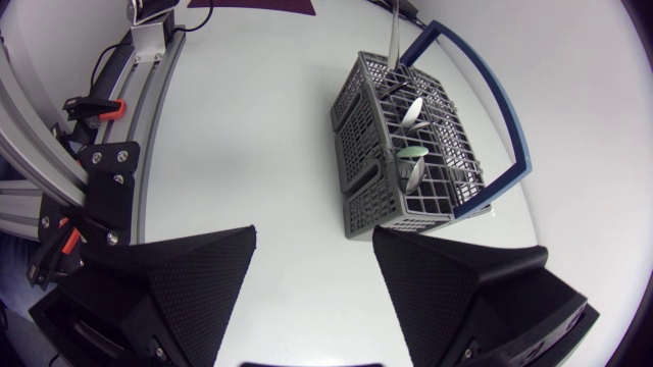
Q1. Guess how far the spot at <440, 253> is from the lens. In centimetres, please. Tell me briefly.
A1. Roughly 6.0 cm.

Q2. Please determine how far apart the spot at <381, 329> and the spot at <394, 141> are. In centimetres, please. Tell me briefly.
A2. ~22.7 cm

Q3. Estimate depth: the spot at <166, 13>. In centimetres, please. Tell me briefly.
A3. Approximately 24.0 cm.

